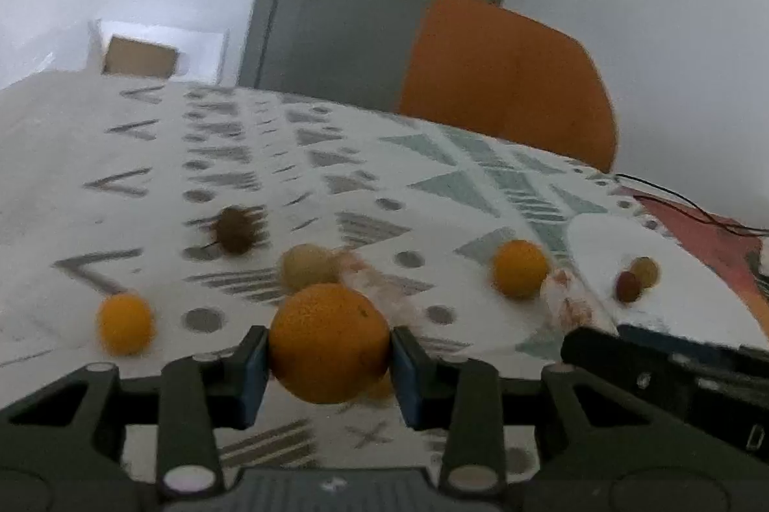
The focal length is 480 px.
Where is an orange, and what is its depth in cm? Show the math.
Location: (328, 335)
Edges: (269, 343), (389, 343)
Apparent size = 389 − 269 = 120 px
Physical size ≈ 3.4 cm
Distance = focal length × physical size / apparent size = 480 × 3.4 / 120 = 13.6 cm
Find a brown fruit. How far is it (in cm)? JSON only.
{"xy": [627, 286], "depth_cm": 30.6}
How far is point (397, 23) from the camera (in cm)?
165.6
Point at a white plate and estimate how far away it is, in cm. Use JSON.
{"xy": [688, 304], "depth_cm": 32.2}
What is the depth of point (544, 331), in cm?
27.2
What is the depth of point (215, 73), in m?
1.62
